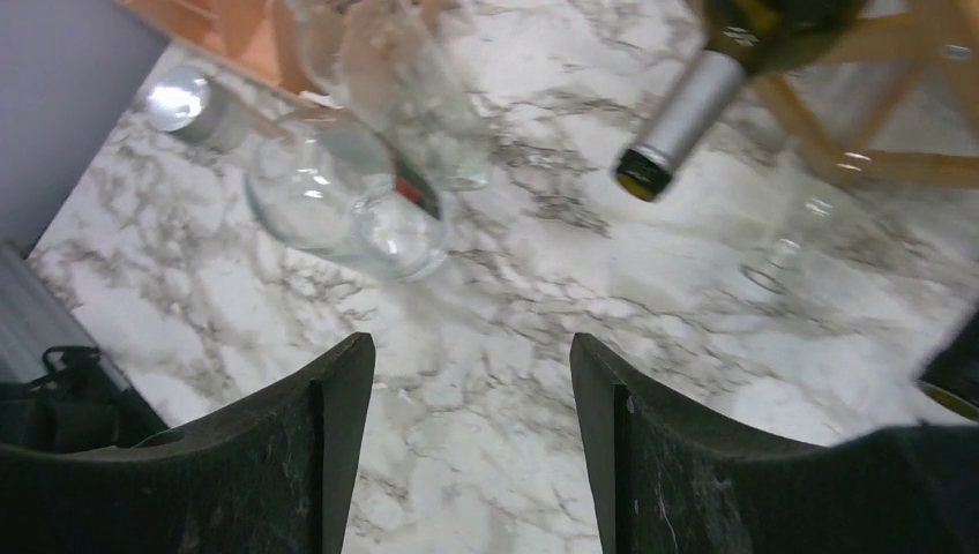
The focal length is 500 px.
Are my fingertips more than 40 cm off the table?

No.

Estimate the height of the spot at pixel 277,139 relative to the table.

Approx. 18.5 cm.

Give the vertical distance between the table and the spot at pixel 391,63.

Approx. 16.7 cm.

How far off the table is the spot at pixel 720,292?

Approx. 0.0 cm.

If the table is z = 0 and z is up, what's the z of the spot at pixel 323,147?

Approx. 15.5 cm.

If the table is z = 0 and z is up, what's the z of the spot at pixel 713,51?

Approx. 16.0 cm.

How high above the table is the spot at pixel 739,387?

Approx. 0.0 cm.

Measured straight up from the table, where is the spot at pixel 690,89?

Approx. 16.1 cm.

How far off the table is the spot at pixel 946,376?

Approx. 15.4 cm.

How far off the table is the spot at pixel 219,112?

Approx. 22.4 cm.

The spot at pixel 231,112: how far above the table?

Approx. 21.8 cm.

